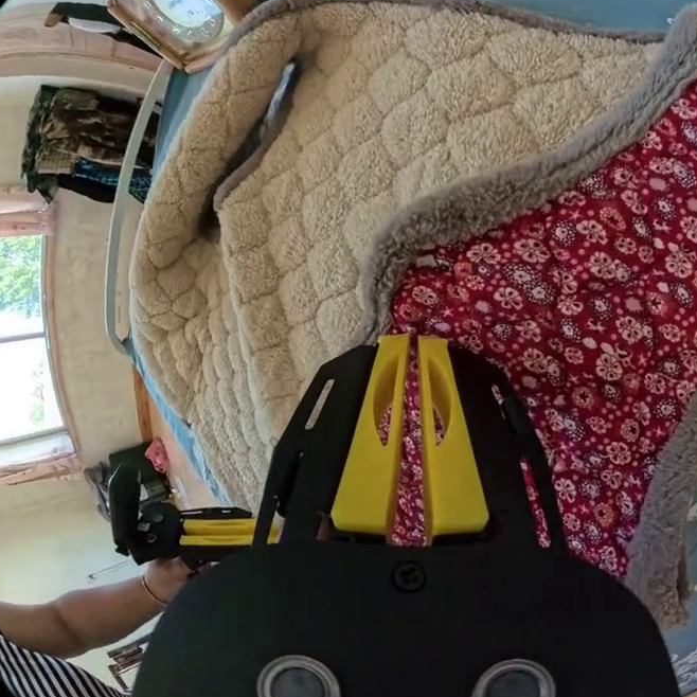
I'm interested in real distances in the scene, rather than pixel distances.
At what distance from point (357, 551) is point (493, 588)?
2.6cm

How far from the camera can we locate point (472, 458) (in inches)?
2.71

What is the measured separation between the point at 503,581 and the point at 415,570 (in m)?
0.016

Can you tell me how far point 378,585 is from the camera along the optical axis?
0.043m

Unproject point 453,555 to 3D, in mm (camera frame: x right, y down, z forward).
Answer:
(18, 39, 45)

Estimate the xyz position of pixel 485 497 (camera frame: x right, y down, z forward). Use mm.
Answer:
(31, 36, 60)

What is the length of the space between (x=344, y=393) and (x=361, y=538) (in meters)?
0.044

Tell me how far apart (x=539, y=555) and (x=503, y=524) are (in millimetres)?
13

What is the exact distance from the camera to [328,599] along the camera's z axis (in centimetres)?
4.2

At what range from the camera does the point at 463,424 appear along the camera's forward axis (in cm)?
7.7

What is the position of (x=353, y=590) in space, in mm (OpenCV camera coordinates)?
(-1, 43, 43)

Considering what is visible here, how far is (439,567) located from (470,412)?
4.7 cm

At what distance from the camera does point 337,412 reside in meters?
0.087

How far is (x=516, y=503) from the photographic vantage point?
0.057 meters

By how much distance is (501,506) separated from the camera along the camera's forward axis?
0.057 meters

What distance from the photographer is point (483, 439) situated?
7.2 centimetres

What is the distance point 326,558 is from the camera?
0.159ft
